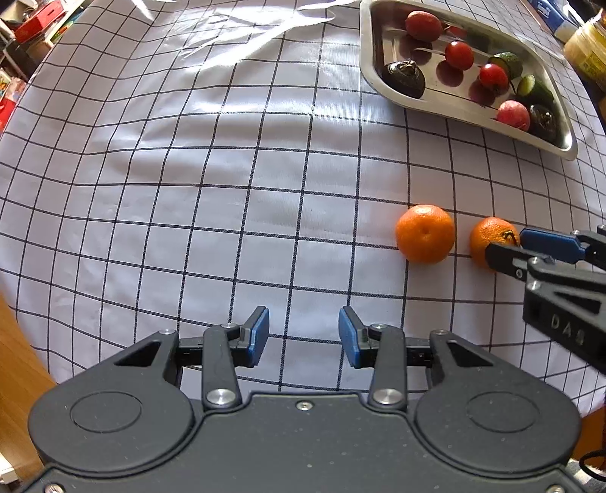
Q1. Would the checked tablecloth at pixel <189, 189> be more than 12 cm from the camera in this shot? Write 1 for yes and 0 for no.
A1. 1

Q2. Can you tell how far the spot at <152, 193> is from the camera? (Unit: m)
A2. 0.215 m

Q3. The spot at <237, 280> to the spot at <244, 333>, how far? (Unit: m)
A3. 0.096 m

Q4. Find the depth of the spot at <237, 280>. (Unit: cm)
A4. 20.0 cm

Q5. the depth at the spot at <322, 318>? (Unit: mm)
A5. 194 mm

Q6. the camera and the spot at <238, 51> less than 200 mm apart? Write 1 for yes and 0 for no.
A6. 0

